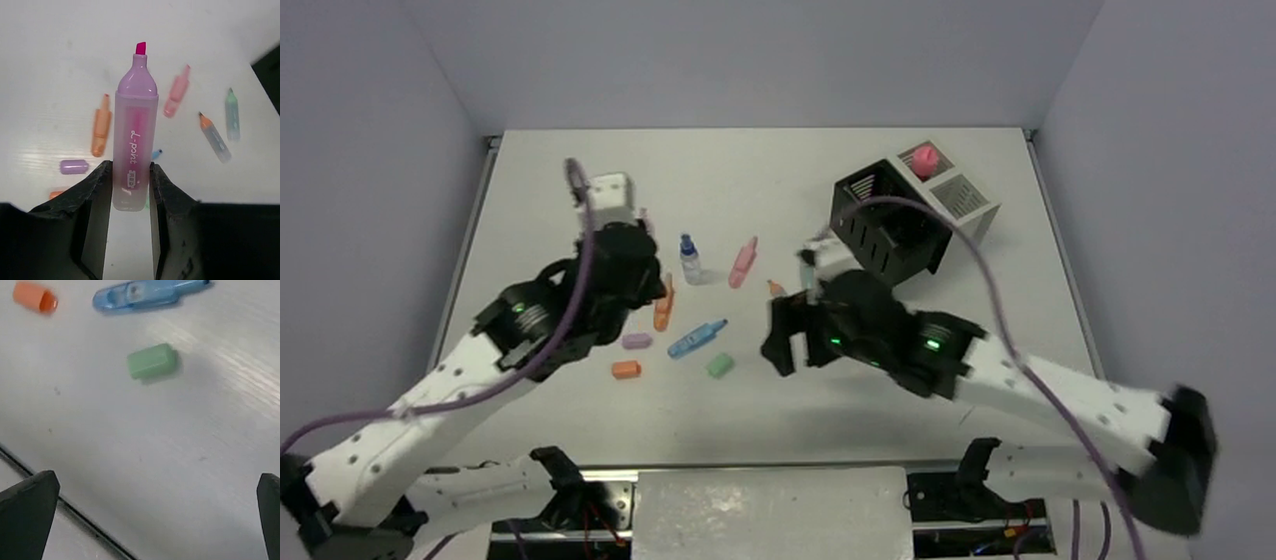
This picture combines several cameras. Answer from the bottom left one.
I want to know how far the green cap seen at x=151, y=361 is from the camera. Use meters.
0.326 m
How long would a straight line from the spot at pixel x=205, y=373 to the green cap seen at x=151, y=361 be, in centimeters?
4.7 cm
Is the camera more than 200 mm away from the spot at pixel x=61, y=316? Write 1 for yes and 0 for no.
1
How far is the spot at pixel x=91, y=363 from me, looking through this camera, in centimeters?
37.2 cm
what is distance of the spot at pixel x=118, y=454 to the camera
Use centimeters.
35.2 cm
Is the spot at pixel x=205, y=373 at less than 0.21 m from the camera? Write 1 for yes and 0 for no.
0
